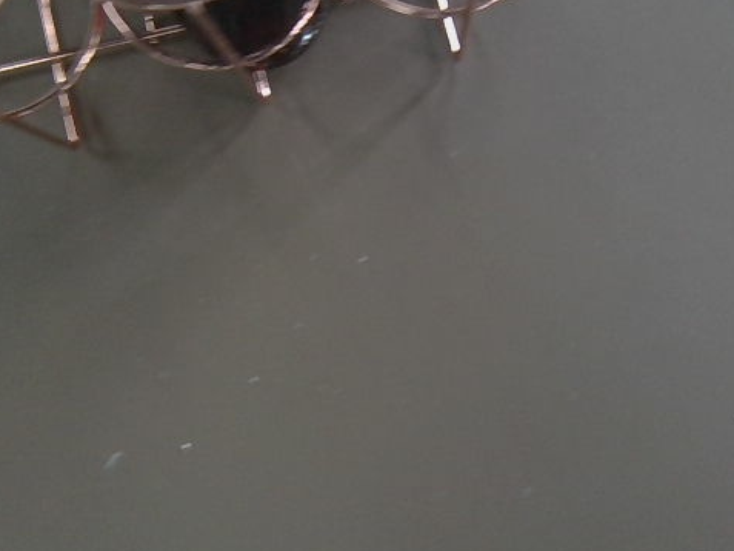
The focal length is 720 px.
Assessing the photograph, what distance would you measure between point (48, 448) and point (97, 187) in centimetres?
11.7

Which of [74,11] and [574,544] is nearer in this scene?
[574,544]

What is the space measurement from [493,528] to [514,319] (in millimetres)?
90

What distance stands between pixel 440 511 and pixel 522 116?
6.99 inches

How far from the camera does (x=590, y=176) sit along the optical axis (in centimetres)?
31.6

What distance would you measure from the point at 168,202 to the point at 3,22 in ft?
0.378

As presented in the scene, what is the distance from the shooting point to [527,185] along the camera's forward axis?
0.317 m

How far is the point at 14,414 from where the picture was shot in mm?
319

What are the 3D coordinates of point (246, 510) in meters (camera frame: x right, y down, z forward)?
(-0.051, 0.101, 0.313)

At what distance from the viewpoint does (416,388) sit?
0.313 m

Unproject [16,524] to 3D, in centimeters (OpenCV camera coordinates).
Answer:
(-15.1, 10.7, 31.7)

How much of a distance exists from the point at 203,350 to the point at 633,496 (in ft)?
0.642

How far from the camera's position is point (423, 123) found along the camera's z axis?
1.052ft

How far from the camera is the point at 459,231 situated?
12.45 inches

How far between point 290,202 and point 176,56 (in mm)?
86

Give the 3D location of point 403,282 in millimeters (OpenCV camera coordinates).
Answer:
(16, 3, 315)

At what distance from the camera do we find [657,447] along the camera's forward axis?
1.016 ft

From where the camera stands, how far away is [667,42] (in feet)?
1.041

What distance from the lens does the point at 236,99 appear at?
324mm
